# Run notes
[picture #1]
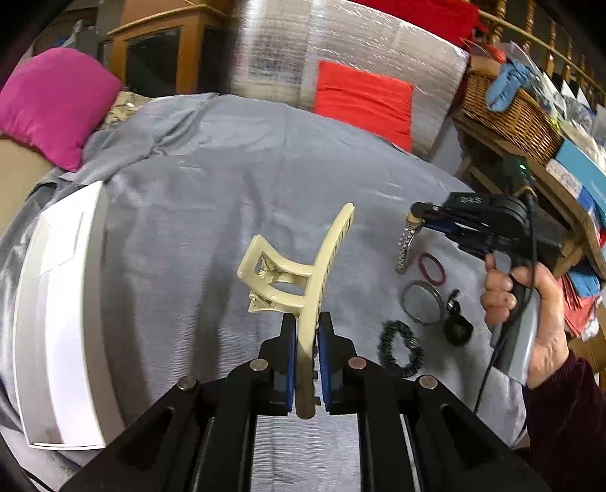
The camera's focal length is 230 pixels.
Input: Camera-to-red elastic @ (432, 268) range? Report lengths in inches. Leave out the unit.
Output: 11.5
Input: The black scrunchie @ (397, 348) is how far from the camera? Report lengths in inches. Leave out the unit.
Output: 8.1
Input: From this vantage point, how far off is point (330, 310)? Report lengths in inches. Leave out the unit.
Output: 8.9
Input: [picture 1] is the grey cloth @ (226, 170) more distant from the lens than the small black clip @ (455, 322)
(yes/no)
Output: Yes.
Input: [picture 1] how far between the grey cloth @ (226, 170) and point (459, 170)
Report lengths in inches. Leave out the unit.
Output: 47.1
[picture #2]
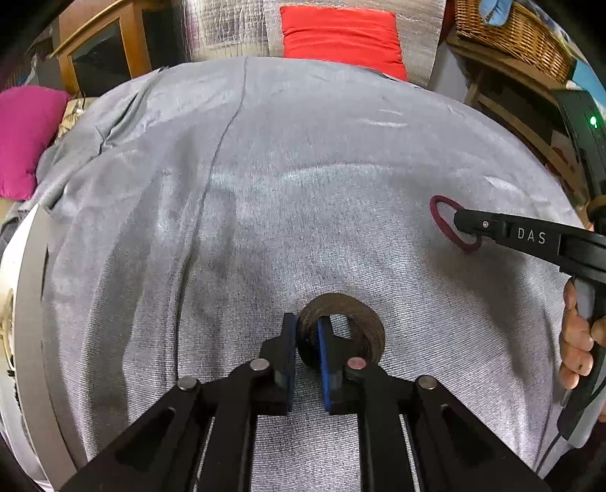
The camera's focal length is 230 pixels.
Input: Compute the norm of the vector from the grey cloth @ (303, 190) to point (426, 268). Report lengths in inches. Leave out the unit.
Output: 4.6
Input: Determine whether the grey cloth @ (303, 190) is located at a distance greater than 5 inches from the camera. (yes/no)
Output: Yes.
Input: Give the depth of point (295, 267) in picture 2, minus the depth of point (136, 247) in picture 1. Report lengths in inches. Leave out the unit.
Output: -2.8
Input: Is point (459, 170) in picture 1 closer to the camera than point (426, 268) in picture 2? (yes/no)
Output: No.
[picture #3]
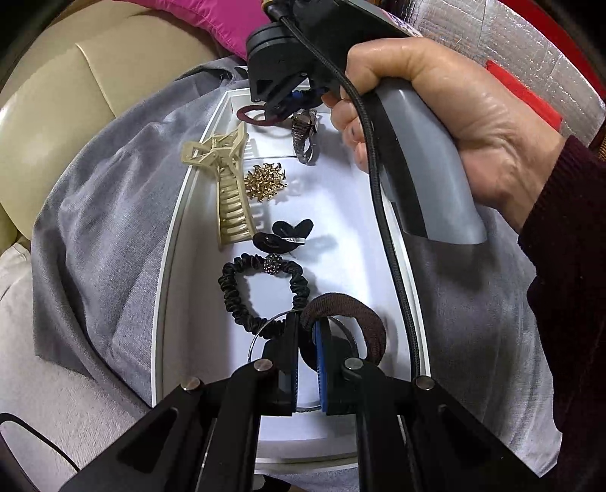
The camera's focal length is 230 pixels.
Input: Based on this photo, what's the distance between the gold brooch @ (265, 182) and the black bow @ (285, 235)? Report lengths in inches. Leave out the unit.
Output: 2.2
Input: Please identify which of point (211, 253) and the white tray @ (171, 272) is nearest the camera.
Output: white tray @ (171, 272)
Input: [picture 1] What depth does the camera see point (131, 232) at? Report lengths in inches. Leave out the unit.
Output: 9.2
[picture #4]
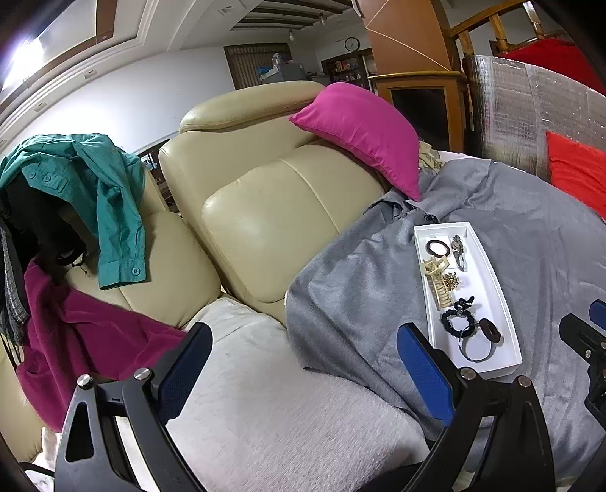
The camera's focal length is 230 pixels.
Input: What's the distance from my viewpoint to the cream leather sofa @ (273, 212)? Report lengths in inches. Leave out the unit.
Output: 19.4
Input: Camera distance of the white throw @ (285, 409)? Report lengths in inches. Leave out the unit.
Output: 10.9
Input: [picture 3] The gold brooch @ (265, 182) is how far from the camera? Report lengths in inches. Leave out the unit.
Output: 7.0
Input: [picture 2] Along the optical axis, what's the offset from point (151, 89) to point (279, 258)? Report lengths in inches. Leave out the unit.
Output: -6.5
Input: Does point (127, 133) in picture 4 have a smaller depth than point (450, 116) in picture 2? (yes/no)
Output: No.
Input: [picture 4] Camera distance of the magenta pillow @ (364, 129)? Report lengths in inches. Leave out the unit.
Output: 19.5
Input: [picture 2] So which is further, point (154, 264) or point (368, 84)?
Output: point (368, 84)
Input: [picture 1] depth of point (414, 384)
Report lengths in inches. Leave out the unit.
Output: 2.4
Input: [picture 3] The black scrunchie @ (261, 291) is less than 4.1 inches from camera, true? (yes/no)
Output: No.
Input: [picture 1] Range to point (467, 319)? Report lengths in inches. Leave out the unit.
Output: 9.5
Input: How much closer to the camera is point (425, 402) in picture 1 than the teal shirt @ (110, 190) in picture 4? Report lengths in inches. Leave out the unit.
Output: 13.4
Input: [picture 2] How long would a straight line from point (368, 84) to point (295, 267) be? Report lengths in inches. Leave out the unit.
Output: 20.3
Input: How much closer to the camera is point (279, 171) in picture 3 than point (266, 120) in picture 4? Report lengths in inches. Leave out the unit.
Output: 15.7
